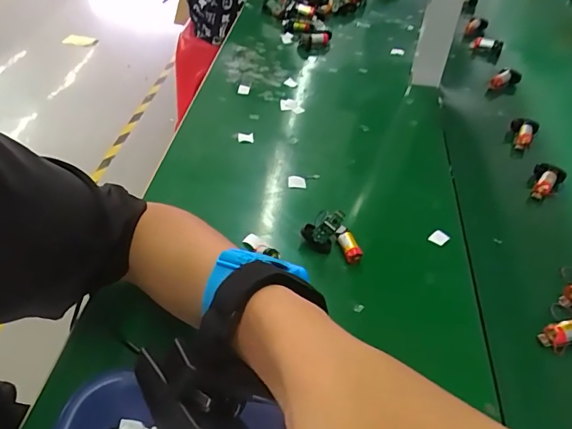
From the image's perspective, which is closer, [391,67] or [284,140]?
[284,140]

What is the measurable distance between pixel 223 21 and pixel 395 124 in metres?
0.828

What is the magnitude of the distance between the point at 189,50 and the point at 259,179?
1.040 metres

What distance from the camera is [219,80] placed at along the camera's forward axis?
2.229 feet

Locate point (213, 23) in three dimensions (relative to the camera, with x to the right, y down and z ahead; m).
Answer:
(-0.207, -0.544, 1.289)

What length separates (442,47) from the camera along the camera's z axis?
72.3cm

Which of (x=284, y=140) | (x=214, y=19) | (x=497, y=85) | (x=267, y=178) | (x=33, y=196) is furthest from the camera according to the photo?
(x=214, y=19)

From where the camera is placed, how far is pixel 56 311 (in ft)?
1.161

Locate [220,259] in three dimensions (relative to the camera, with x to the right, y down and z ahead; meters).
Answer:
(-0.034, 0.024, 0.236)

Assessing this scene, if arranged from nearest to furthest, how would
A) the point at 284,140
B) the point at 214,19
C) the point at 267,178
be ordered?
the point at 267,178 → the point at 284,140 → the point at 214,19

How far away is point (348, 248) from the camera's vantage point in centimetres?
44.5

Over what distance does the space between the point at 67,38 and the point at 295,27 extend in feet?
7.242

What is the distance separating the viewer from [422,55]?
744 mm

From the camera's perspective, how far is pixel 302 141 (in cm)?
57.1

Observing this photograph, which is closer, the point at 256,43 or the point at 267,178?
the point at 267,178

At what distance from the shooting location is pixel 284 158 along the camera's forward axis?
1.806 ft

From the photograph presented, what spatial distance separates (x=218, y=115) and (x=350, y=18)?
0.438 metres

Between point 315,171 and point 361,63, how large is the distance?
0.309 meters

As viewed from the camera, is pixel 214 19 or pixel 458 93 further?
pixel 214 19

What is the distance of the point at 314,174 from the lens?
0.528 metres

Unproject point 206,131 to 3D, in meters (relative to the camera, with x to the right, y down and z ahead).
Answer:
(-0.101, -0.105, 0.574)

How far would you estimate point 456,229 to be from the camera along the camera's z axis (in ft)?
1.609

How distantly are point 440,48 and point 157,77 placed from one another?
178.8cm
